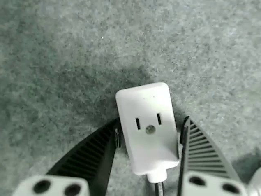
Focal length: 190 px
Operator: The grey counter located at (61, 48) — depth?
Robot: 4.3in.
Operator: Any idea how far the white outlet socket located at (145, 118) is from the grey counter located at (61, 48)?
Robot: 2.5in.
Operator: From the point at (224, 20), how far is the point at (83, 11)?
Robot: 3.4in.
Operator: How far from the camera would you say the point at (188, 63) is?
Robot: 4.6in.
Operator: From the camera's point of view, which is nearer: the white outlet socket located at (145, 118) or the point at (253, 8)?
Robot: The white outlet socket located at (145, 118).
